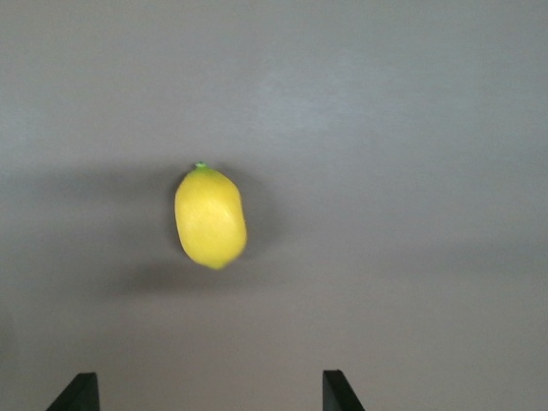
400 millimetres forward along the gripper axis — would that still leave it short of the lemon near 211,218? -> No.
alignment move for the lemon near 211,218, in millimeters? -> 8 left, 58 up
